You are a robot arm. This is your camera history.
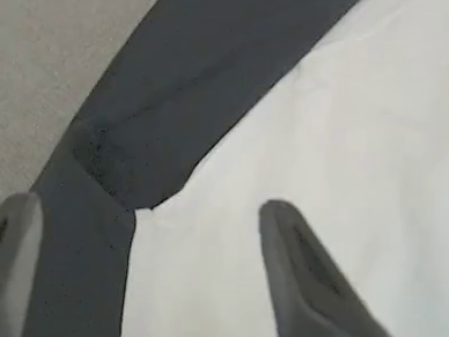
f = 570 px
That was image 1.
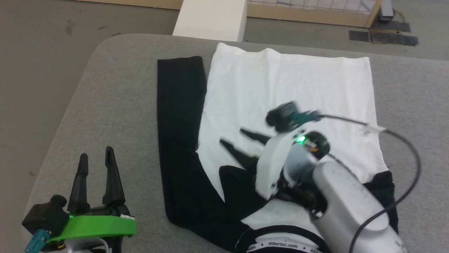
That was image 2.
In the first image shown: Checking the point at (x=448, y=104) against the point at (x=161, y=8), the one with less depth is the point at (x=448, y=104).
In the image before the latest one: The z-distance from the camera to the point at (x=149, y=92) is 26.8 centimetres.
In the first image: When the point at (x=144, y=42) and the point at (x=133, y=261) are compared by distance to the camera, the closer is the point at (x=133, y=261).
